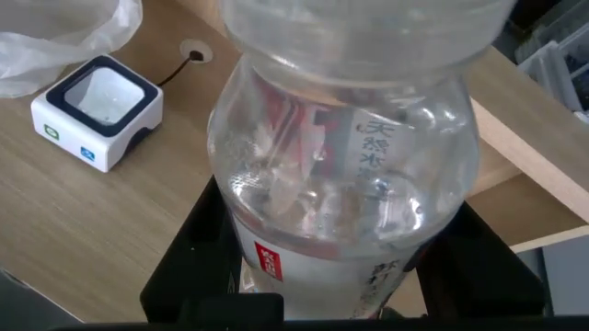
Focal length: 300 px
Quick one: depth of the scanner? If it isn't there, say "absent".

The z-distance from the camera to the scanner is 340 mm.

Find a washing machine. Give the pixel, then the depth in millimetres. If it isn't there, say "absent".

absent

What distance is the surface at (x=184, y=21) from the camera at?

The z-distance from the camera to the surface at (x=184, y=21) is 545 mm.

How far into the scene is the surface at (x=54, y=299), counting from the camera?

The estimated depth of the surface at (x=54, y=299) from the camera is 292 mm.

